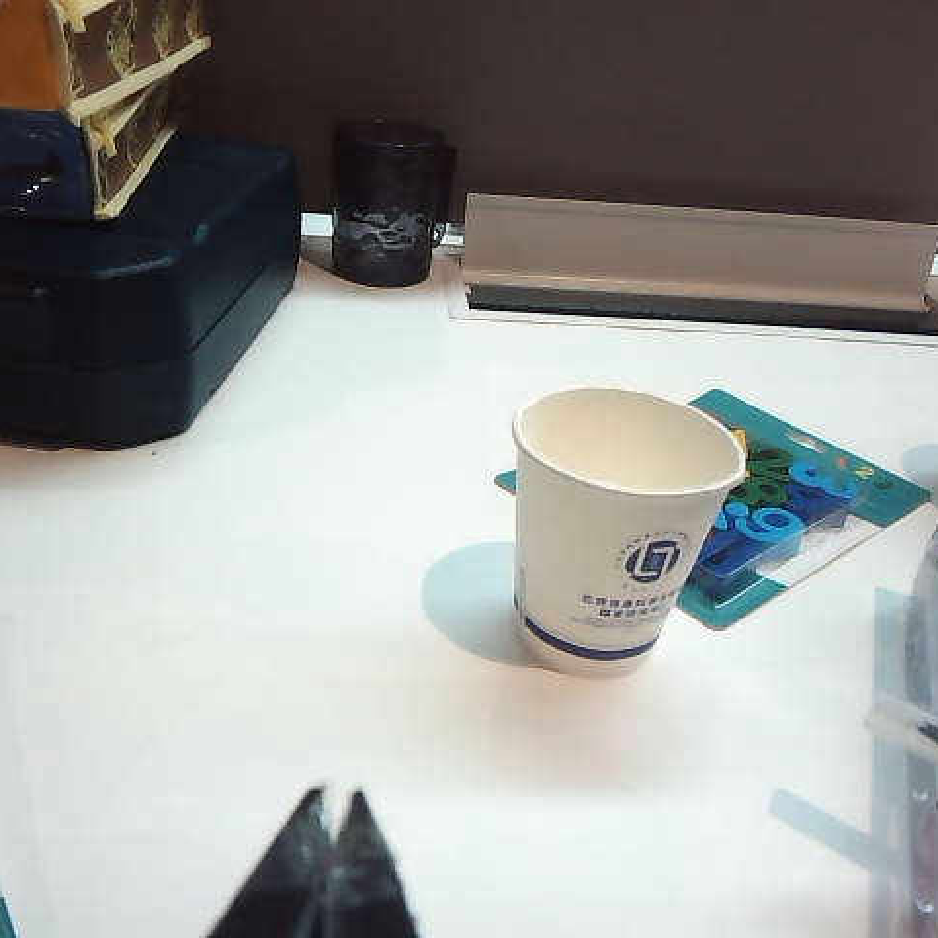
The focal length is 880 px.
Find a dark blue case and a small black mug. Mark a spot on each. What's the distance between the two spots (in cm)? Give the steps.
Dark blue case: pixel (32, 296), depth: about 37.9 cm
Small black mug: pixel (389, 202), depth: about 61.0 cm
Offset across the image: about 18.2 cm
Depth offset = 61.0 - 37.9 = 23.1 cm
Straight-line distance = sqrt(offset across the image^2 + depth offset^2) = sqrt(18.2^2 + 23.1^2) = 29.4 cm
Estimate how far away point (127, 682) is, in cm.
29.8
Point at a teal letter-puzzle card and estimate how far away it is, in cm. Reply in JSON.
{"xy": [794, 511], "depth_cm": 40.1}
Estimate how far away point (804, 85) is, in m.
0.653
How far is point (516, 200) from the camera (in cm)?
66.4
